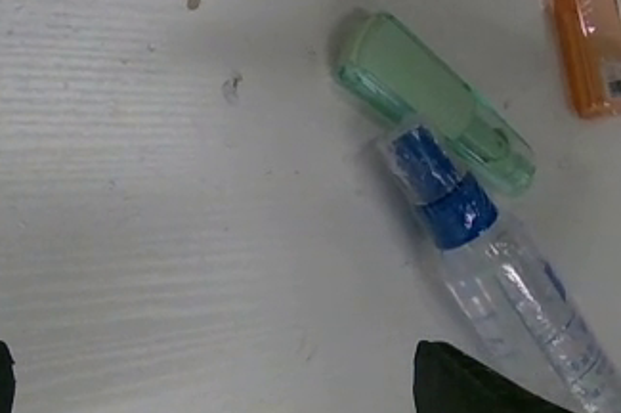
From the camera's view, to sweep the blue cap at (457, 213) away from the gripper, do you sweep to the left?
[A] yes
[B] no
B
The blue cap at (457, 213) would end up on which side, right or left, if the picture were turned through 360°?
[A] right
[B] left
A
